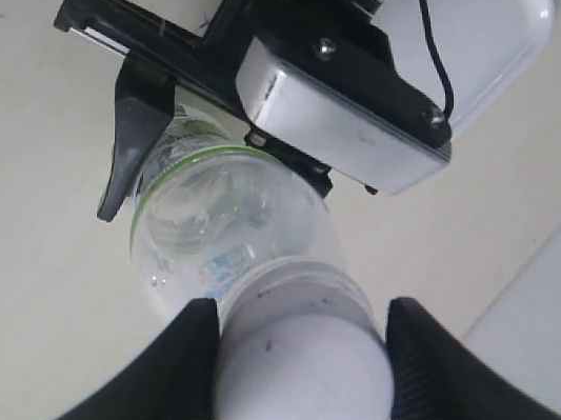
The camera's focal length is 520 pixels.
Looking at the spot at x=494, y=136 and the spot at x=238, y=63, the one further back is the spot at x=494, y=136.
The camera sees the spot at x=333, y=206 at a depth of 39.0 cm.
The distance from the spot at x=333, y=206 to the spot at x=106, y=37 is 22.2 cm.
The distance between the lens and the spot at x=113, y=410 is 7.7 cm.
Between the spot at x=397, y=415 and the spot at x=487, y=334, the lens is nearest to the spot at x=397, y=415.
